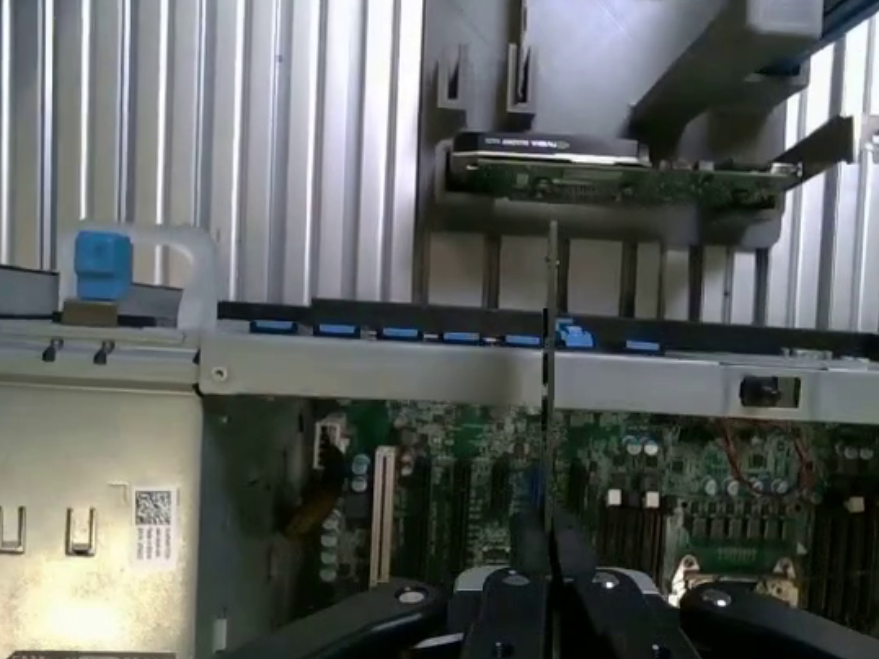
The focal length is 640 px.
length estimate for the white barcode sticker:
2.4 cm
